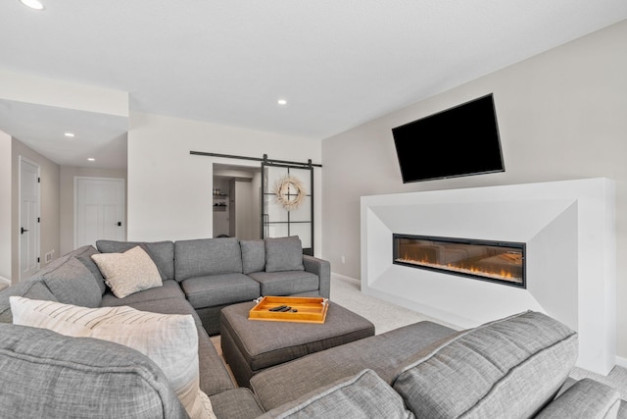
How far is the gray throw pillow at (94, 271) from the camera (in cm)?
229.7
